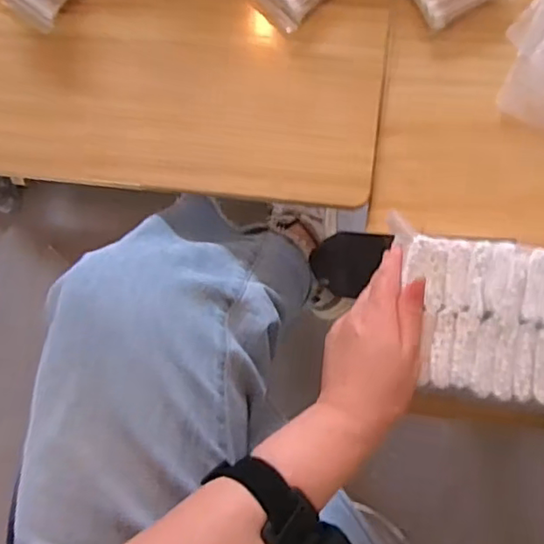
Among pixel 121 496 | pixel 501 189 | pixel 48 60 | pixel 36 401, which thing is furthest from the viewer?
pixel 48 60

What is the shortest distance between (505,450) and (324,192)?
68.2cm

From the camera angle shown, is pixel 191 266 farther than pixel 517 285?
Yes

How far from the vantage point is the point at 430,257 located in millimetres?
436

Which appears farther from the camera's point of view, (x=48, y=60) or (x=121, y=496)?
(x=48, y=60)

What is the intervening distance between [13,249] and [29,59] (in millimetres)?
688

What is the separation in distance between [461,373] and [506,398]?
0.123 feet

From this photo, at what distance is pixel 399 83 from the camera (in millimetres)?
525

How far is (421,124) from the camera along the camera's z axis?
524mm

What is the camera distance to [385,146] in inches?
20.62

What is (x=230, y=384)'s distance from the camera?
45.5 centimetres

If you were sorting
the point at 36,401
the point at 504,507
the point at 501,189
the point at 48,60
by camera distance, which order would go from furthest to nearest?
the point at 504,507 > the point at 48,60 > the point at 501,189 > the point at 36,401

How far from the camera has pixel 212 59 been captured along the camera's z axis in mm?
558

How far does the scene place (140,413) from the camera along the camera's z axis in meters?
0.410

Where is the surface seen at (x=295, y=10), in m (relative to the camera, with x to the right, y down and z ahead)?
(0.022, -0.242, 0.531)

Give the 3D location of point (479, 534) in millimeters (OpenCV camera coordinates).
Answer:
(355, 448, 981)

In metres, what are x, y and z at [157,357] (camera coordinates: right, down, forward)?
(-0.079, 0.059, 0.419)

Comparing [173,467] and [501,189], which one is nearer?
[173,467]

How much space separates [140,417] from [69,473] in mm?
57

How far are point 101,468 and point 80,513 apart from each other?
39 mm

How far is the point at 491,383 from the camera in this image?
41.6 centimetres

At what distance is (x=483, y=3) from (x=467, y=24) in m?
0.023

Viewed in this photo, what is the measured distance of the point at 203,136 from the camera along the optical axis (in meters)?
0.567
